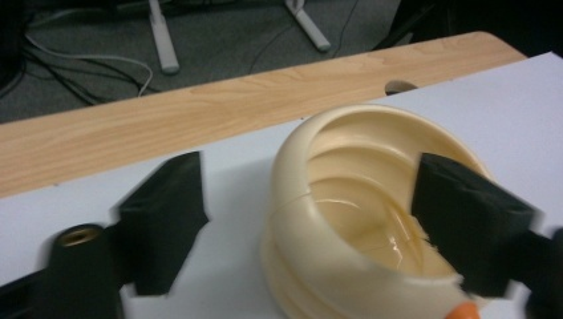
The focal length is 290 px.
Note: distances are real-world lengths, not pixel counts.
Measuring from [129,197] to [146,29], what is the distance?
163.6 cm

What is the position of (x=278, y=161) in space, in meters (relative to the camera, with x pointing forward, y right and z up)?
(0.123, -0.001, -0.001)

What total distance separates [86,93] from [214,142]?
117.8cm

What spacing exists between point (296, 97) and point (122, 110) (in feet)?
0.58

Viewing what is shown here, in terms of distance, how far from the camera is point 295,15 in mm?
1577

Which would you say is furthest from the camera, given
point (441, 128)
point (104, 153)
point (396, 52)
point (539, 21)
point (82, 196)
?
point (539, 21)

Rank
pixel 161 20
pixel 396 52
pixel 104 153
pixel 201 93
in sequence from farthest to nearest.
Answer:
1. pixel 161 20
2. pixel 396 52
3. pixel 201 93
4. pixel 104 153

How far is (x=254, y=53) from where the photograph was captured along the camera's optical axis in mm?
1386

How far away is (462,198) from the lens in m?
0.07

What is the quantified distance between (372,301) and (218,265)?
0.372ft

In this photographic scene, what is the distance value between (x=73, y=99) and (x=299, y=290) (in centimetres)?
132.6

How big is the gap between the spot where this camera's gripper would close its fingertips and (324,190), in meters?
0.08

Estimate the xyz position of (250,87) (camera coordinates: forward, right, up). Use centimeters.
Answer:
(31.9, -3.5, 8.1)

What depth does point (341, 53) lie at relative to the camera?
1460mm

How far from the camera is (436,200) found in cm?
8.4

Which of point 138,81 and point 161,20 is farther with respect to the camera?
point 161,20

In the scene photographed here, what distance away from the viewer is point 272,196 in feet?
0.38

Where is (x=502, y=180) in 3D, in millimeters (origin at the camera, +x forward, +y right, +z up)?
(251, 194, -17)

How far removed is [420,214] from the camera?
3.61 inches

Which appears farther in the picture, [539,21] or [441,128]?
[539,21]

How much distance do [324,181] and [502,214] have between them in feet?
0.40

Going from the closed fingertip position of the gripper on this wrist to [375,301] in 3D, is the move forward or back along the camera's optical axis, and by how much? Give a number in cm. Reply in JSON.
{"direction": "back", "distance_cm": 1.8}

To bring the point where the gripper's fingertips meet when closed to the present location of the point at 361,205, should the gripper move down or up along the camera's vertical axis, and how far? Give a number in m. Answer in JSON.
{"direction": "down", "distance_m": 0.022}

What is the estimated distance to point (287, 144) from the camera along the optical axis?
0.13m

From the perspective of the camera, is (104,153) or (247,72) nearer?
(104,153)

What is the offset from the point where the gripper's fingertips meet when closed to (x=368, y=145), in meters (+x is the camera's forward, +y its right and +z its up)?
(0.047, 0.039, 0.016)

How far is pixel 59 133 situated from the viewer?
25.1 centimetres
